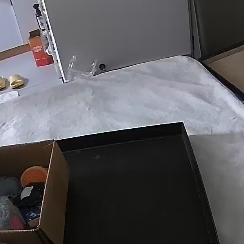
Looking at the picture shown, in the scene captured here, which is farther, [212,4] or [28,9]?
[28,9]

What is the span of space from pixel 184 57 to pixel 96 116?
0.37m

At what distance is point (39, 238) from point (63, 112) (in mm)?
452

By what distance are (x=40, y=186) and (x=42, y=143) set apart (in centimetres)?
7.4

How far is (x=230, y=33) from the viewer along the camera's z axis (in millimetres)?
956

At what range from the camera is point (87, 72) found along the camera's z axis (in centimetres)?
173.4

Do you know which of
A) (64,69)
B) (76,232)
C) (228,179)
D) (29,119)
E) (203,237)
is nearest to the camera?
(203,237)

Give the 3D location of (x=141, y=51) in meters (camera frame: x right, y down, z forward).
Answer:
(0.122, -0.450, 1.813)

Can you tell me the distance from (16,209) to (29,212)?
0.02 m

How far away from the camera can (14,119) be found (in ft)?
2.55

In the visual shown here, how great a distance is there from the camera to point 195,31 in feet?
5.97

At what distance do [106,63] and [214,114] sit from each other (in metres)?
1.24

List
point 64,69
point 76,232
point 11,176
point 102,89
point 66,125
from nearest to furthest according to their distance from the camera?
point 76,232 < point 11,176 < point 66,125 < point 102,89 < point 64,69

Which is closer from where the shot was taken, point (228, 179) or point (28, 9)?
point (228, 179)

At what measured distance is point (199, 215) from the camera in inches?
16.59

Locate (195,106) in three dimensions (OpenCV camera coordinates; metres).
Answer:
(0.173, -0.039, 0.680)

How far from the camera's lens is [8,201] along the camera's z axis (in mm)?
413

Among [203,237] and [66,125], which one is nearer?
[203,237]

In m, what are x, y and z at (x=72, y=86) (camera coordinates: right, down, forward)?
(-0.149, -0.108, 0.874)

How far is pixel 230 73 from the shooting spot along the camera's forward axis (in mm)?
807

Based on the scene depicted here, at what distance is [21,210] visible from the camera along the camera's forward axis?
43.1 cm

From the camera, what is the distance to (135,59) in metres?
1.83

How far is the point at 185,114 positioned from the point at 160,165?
0.18 meters
